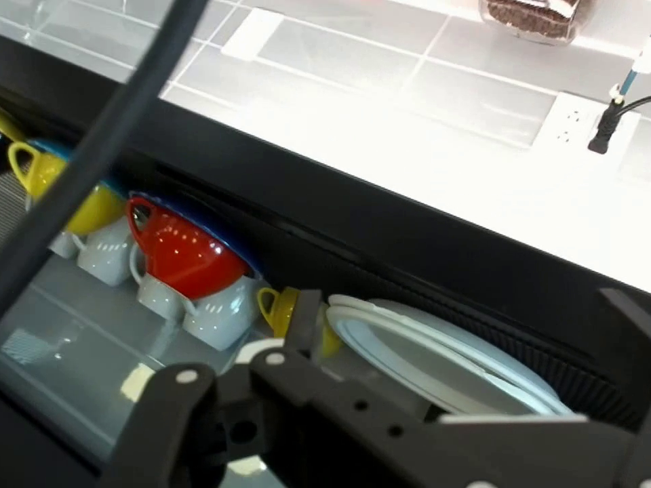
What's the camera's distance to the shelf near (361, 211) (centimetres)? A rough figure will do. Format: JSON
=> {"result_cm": 32}
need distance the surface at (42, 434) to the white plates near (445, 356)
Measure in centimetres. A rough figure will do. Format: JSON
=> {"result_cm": 56}
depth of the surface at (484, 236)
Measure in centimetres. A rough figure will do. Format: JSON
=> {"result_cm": 29}
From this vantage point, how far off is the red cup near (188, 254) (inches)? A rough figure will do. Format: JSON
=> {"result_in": 17}
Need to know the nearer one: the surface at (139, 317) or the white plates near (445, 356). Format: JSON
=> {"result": "white plates near (445, 356)"}
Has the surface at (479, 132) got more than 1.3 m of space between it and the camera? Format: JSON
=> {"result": false}
